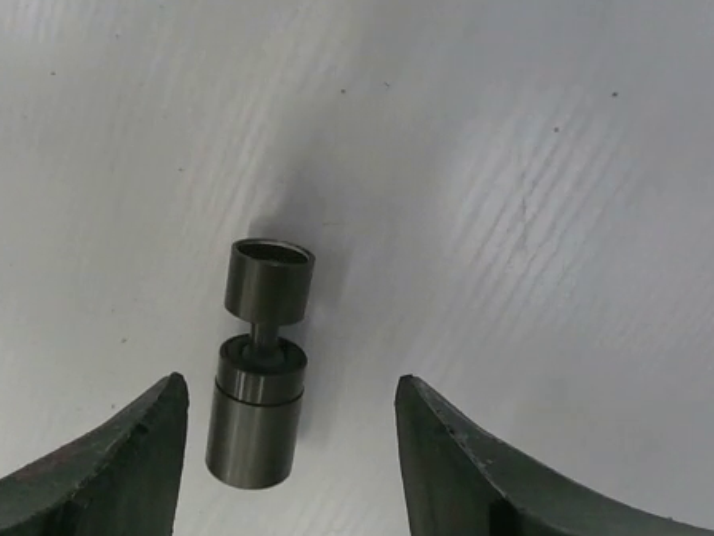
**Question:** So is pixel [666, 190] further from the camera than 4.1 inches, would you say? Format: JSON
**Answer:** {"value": true}

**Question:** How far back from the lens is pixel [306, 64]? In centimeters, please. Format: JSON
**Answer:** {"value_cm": 16.7}

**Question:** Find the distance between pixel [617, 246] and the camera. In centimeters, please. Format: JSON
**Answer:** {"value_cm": 17.9}

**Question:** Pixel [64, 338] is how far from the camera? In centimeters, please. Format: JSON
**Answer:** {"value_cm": 19.7}

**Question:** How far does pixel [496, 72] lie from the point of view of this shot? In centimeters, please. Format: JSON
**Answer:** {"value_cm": 16.6}

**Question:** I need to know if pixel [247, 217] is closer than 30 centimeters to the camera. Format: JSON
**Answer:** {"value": true}

